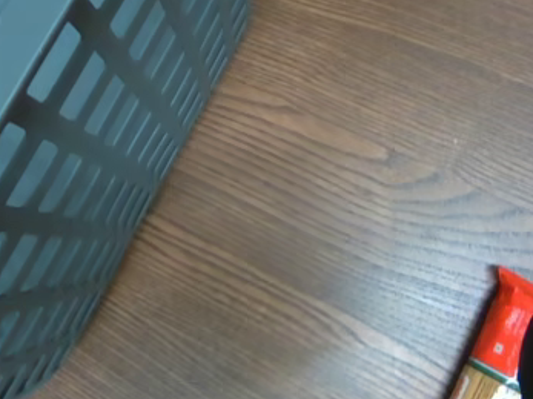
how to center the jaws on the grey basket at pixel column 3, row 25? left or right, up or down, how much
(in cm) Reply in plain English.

I'd say 6.8 cm to the left and 4.6 cm up.

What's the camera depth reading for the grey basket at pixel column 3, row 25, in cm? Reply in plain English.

Maybe 13.8 cm.

